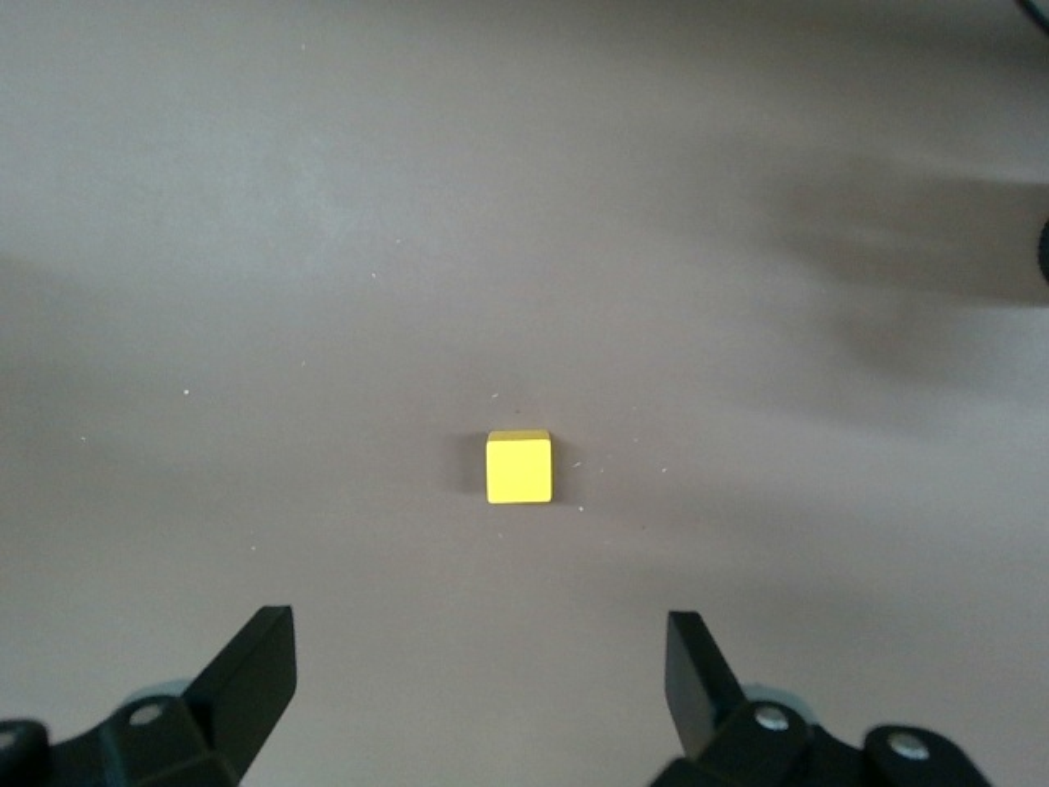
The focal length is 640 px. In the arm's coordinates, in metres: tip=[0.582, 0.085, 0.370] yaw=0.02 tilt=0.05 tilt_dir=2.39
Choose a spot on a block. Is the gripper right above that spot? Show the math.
Block: pixel (518, 458)
Where the gripper would land: (527, 440)
Error right in the image ≈ -0.006 m
Error up in the image ≈ -0.014 m
Image right, in the arm's axes = (cos(yaw), sin(yaw)) = (cos(0.02), sin(0.02)) = (1.000, 0.020)
Image up, in the arm's axes = (-sin(yaw), cos(yaw)) = (-0.020, 1.000)
Move = error right * image right + error up * image up = -0.006 * (1.000, 0.020) + (-0.014) * (-0.020, 1.000) = (-0.006, -0.014) m
Goal = tip + move = (0.582, 0.085) + (-0.006, -0.014) = (0.576, 0.071) m
Length of the move = sqrt((-0.006)^2 + (-0.014)^2) = 0.015 m
Lined up (within 0.02 m)? 0.015 < 0.02, so yes
